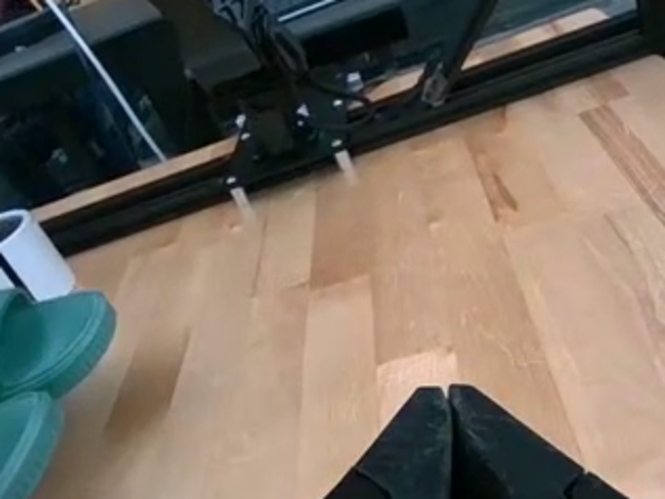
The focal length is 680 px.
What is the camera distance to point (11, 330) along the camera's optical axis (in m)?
0.43

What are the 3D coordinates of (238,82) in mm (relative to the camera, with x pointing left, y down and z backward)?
(84, -151, -642)

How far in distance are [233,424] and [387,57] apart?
640 millimetres

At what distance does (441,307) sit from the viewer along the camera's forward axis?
1.409 ft

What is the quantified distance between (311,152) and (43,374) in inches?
13.97

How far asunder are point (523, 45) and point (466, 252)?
1.055 ft

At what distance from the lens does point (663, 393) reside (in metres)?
0.31

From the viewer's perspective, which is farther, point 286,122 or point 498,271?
point 286,122

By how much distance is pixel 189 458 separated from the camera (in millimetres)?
403

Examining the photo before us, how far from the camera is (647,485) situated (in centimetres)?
27.3

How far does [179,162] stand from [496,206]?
441 millimetres

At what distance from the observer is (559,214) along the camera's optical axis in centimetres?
46.5

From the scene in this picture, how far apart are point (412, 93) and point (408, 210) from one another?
177 mm

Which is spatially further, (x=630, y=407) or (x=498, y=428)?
(x=630, y=407)

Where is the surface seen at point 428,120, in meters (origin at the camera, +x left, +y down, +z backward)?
(-0.093, -0.122, -0.652)

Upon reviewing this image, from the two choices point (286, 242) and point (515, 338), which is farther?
point (286, 242)

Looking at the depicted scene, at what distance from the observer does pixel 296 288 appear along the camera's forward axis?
1.695 feet

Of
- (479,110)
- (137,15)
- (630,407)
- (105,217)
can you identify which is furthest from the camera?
(137,15)

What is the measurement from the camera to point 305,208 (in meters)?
0.62

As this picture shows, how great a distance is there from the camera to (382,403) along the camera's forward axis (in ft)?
1.24

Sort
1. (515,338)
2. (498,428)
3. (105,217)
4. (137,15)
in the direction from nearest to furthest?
(498,428)
(515,338)
(105,217)
(137,15)

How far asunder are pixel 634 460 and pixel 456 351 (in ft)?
0.41

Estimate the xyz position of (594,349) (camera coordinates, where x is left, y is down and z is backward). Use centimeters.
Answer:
(-14.0, 5.3, -34.9)
